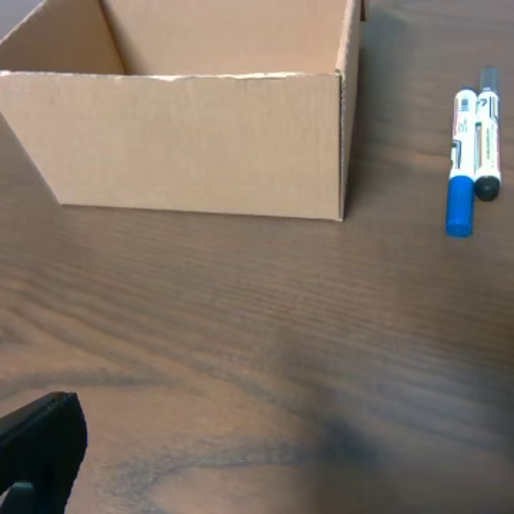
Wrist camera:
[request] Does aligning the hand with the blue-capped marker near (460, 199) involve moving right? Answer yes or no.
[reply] yes
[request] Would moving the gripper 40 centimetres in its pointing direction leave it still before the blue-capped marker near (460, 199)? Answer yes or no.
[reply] no
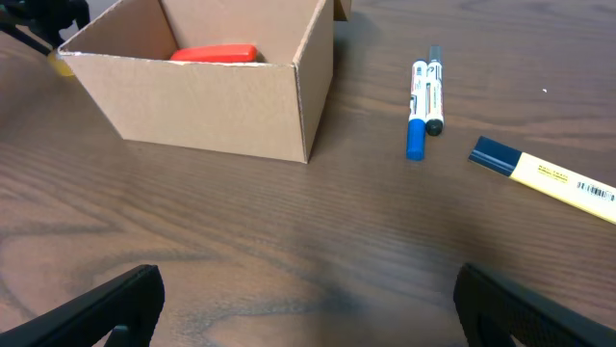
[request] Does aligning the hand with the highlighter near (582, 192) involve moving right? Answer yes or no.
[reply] yes
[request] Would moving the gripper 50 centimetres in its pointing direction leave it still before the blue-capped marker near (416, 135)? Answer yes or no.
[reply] no
